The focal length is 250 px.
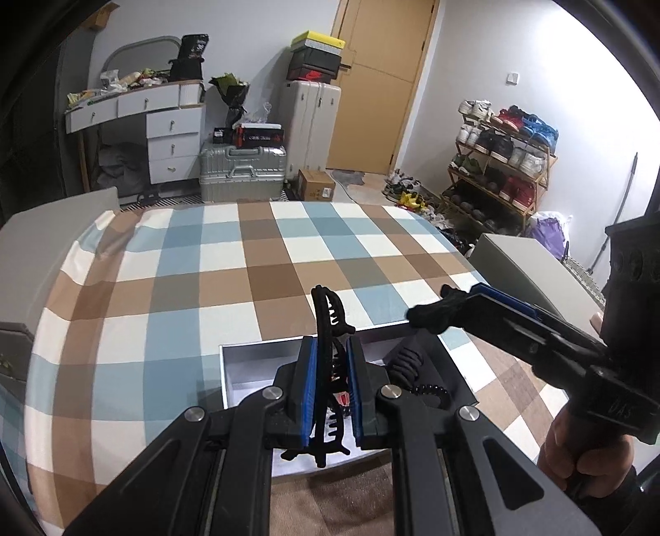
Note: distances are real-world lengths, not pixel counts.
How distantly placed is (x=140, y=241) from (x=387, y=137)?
7.674ft

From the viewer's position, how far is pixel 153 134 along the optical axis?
1.008 m

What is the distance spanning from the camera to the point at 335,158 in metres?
2.072

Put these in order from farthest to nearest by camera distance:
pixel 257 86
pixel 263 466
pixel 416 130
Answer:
pixel 416 130 > pixel 257 86 > pixel 263 466

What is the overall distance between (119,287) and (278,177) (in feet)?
3.939

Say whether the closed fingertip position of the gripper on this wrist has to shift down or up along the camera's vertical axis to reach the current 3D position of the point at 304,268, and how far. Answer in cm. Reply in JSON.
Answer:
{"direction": "up", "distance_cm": 5.4}

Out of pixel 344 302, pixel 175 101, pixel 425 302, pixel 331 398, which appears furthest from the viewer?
pixel 175 101

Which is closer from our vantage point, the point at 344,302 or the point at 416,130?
the point at 344,302

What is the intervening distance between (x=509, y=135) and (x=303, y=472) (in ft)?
5.522

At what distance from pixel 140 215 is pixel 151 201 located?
4.021 feet

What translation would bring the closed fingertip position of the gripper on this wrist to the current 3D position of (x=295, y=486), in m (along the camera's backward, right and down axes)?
(-0.017, -0.027, 0.123)

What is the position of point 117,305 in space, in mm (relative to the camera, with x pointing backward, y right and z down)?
(-226, -257, 28)

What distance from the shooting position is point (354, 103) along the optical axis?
174.4 cm

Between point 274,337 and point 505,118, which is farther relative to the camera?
point 505,118

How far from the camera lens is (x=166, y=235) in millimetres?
341

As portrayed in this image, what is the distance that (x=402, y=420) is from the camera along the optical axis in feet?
0.214

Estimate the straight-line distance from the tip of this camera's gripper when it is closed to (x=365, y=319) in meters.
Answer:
0.172

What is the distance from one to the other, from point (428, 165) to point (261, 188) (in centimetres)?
152.6

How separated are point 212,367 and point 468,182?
1706 millimetres

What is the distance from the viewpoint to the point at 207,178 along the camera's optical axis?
3.764ft

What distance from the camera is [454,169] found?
1.425 m

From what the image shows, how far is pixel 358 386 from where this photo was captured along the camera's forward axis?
0.272 feet

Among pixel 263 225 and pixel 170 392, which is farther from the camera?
pixel 263 225

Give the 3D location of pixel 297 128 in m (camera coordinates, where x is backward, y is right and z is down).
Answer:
(-1.318, -0.201, -0.919)

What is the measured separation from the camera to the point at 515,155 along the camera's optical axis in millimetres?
1014

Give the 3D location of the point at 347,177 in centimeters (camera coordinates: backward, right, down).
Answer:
(-203.9, 14.0, -88.7)

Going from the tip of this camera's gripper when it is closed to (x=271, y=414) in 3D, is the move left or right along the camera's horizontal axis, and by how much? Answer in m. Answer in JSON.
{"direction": "left", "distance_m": 0.019}
